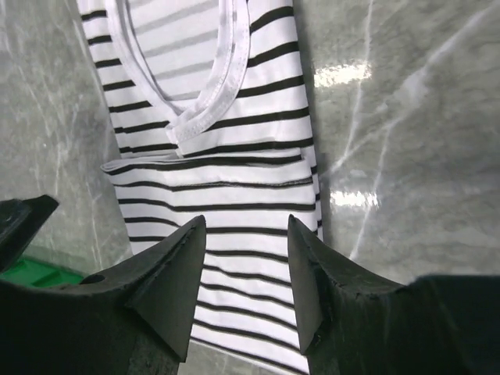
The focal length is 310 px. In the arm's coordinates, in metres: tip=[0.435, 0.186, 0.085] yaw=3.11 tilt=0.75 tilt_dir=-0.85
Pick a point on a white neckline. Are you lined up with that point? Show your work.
White neckline: at (217, 95)
Spot straight below the gripper: (298, 187)
Offset right in the image ≈ -0.069 m
Offset up in the image ≈ 0.053 m
Image right, in the arm's axes = (cos(yaw), sin(yaw)) = (cos(3.11), sin(3.11)) = (-1.000, 0.032)
Image up, in the arm's axes = (-sin(yaw), cos(yaw)) = (-0.032, -1.000)
Move = offset right × image right + offset up × image up = -0.069 × (-1.000, 0.032) + 0.053 × (-0.032, -1.000) = (0.067, -0.055) m
Goal = tip + move = (0.435, 0.186) + (0.067, -0.055) = (0.502, 0.131) m
Length of the move = √(0.067² + (-0.055)²) = 0.087 m
Lined up (within 0.02 m)? 0.087 ≥ 0.02, so no
